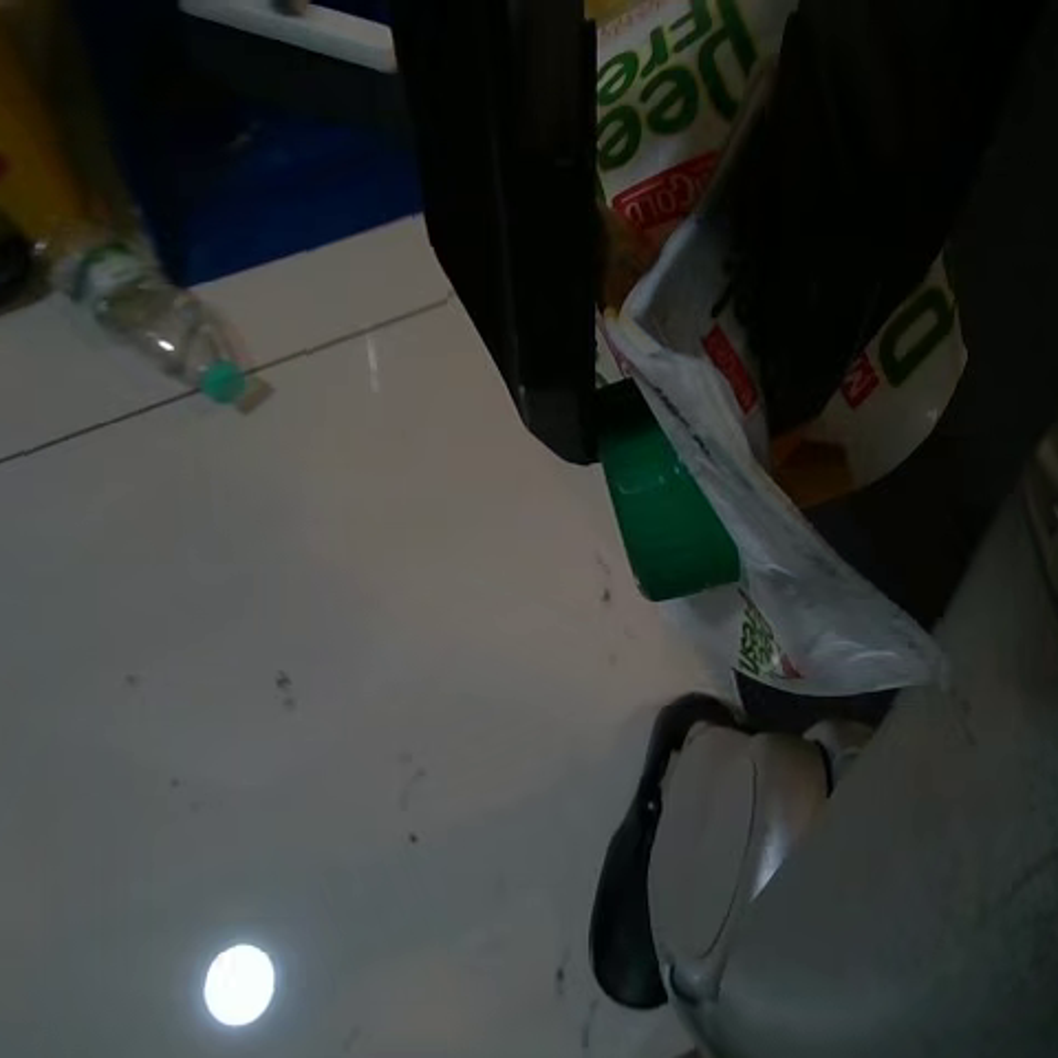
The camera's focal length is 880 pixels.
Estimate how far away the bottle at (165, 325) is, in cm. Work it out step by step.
Actual size ≈ 19.6 cm
Edge pixels: (57, 239), (259, 400)
Size in the image = √((259 − 57)² + (400 − 239)²) = 258 px
Distance = focal length × actual size ÷ size in the image = 880 × 19.6 ÷ 258 = 66.9 cm
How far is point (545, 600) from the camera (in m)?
0.633
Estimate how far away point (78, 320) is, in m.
0.695
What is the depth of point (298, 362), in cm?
69.5
